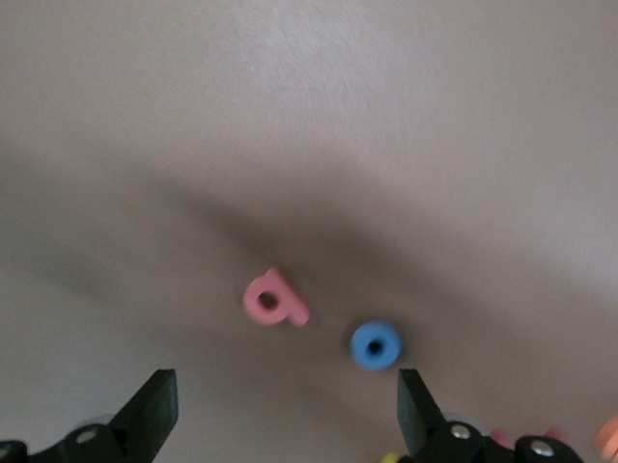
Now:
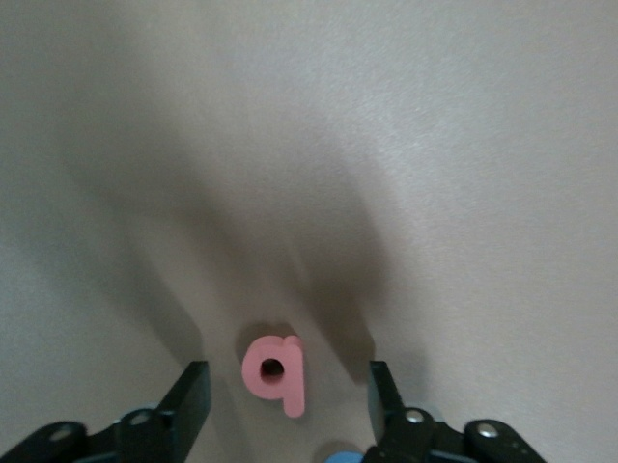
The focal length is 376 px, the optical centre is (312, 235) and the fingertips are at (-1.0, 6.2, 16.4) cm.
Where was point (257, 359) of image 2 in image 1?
[251, 298]
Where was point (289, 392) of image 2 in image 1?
[291, 308]
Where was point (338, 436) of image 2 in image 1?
[350, 318]
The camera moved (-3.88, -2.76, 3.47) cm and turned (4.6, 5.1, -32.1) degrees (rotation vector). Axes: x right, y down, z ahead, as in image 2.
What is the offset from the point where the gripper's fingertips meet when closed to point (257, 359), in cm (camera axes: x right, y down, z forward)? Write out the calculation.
In image 1: (251, 298)
Lens distortion: small
Corrected for the turn = (251, 298) rotated by (-4.6, -5.1, 32.1) degrees = (183, 276)
Shift in y = 276 - 359 = -83 px
Pixels from centre = 276 - 235 = 41 px
Depth = (focal length × move down - pixels from centre × move ahead) / shift = (376 × (-2.76) - 41 × 3.47) / (-83) = (-1037.76 - 142.27) / (-83) = -1180.03 / (-83) = 14.2 cm
Right of the camera = (x - centre x) × depth / focal length = (257 - 312) × 14.2 / 376 = -2.1 cm
Down from the camera = (y - centre y) × depth / focal length = (359 - 235) × 14.2 / 376 = 4.7 cm
Offset = (right, down, depth) - fingertips = (-2.1, 4.7, 14.2) - (-1.0, 6.2, 16.4) = (-1.1, -1.5, -2.2) cm
Between the fingers? maybe
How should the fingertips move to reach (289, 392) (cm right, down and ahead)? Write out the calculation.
In image 1: (291, 308)
Lens distortion: small
Corrected for the turn = (291, 308) rotated by (-4.6, -5.1, 32.1) degrees = (213, 307)
Shift in y = 307 - 392 = -85 px
Pixels from centre = 307 - 235 = 72 px
Depth = (focal length × move down - pixels from centre × move ahead) / shift = (376 × (-2.76) - 72 × 3.47) / (-85) = (-1037.76 - 249.84) / (-85) = -1287.6 / (-85) = 15.1 cm
Right of the camera = (x - centre x) × depth / focal length = (289 - 312) × 15.1 / 376 = -0.9 cm
Down from the camera = (y - centre y) × depth / focal length = (392 - 235) × 15.1 / 376 = 6.3 cm
Offset = (right, down, depth) - fingertips = (-0.9, 6.3, 15.1) - (-1.0, 6.2, 16.4) = (0.1, 0.1, -1.3) cm
Between the fingers? yes
